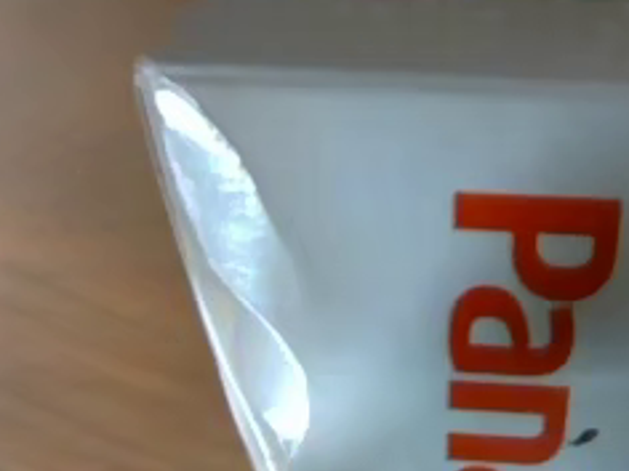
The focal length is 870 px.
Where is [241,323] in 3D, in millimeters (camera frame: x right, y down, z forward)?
(-5, 6, 63)

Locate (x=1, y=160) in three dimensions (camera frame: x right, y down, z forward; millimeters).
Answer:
(-41, -10, 128)

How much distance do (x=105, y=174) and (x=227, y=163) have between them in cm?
7.3

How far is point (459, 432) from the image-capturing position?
0.062 meters

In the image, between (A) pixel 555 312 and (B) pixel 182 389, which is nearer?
(A) pixel 555 312

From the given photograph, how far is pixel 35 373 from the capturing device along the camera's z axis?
0.147 metres

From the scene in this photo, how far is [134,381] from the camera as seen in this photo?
0.145 meters

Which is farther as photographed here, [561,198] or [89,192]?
[89,192]

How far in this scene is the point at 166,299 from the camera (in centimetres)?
13.6

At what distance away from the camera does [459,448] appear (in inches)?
2.46

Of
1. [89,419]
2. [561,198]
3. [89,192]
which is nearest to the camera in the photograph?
[561,198]

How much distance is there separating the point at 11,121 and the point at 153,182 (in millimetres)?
19

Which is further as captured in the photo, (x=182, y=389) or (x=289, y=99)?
(x=182, y=389)

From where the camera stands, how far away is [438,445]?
63 mm

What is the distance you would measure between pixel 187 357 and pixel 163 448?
20mm

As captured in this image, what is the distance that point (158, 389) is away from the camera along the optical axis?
14.5 cm

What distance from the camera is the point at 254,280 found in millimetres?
61

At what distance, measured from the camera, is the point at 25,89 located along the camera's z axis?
121 mm

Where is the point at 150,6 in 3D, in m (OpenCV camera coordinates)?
(-0.019, -0.028, 0.112)

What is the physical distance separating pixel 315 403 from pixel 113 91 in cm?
6.8

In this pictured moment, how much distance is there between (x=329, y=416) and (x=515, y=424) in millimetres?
14

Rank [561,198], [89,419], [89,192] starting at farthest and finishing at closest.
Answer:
[89,419] > [89,192] > [561,198]

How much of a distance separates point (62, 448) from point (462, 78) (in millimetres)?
123
